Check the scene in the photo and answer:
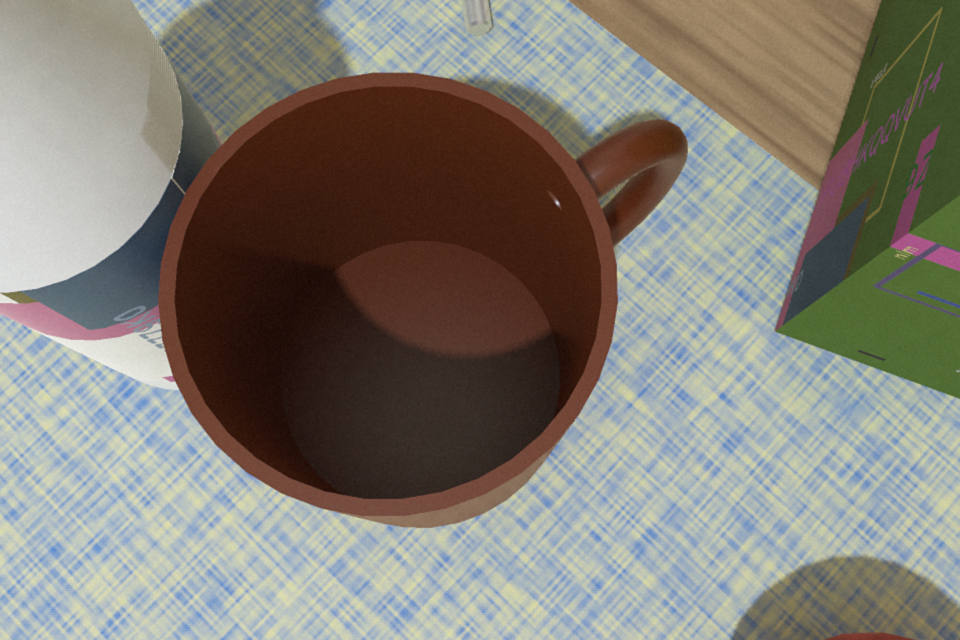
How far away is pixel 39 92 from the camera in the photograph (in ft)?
0.481

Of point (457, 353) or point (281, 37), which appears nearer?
point (457, 353)

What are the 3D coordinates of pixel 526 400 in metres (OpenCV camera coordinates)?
(0.013, 0.023, 0.281)

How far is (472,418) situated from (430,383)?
0.61 inches

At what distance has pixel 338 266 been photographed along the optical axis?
0.288 metres

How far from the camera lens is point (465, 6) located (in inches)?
12.03

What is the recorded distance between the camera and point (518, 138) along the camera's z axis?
19.7 cm

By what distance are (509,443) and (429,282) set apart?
5.2cm

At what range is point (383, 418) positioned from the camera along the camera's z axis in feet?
0.918

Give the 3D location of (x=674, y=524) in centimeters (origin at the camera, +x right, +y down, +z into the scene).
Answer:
(5.4, 5.7, 27.7)

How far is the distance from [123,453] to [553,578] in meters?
0.126

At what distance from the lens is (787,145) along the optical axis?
30.2cm

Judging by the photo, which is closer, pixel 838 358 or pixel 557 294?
pixel 557 294

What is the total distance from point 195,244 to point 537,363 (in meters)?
0.118

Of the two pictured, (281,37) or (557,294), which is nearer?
(557,294)

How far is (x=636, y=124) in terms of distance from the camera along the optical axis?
211 millimetres

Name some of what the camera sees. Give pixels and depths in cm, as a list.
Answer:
- mug [401,291]: 28.8 cm

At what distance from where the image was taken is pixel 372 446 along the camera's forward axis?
0.278 metres
